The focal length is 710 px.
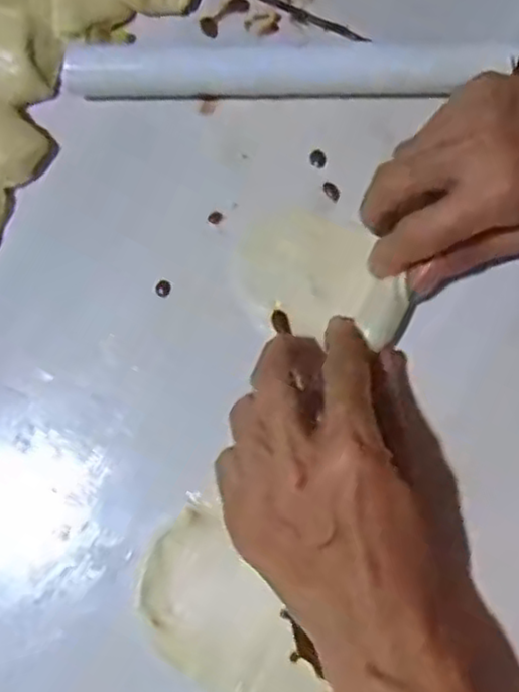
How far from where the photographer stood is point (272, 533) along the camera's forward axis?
290 mm

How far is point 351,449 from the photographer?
0.28 m

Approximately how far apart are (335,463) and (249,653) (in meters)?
0.12

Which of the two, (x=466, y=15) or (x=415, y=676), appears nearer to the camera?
(x=415, y=676)

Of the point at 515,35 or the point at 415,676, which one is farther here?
the point at 515,35

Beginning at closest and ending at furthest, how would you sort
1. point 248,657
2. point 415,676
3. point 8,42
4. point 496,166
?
point 415,676 < point 496,166 < point 248,657 < point 8,42

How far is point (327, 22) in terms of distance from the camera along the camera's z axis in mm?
385

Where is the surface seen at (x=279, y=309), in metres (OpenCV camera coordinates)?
(0.011, -0.019, 0.362)

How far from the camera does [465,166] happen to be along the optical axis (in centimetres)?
30.5

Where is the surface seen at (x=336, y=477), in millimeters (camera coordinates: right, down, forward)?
(30, 51, 280)

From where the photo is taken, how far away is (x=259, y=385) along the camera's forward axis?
1.021 ft

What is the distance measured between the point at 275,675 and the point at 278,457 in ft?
0.38

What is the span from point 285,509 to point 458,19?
0.27m

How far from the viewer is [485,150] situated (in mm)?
305

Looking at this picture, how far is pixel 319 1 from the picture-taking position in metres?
0.39

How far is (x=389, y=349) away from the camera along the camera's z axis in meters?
0.34

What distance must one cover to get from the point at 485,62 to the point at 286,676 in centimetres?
31.7

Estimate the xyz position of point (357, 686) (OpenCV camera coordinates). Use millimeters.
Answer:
(39, 133, 283)

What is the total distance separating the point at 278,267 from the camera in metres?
0.37

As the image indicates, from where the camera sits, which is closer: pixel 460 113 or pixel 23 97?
pixel 460 113

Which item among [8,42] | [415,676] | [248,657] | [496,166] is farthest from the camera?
[8,42]

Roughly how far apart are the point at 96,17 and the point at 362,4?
0.482 feet

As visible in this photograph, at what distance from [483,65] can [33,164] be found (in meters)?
0.24
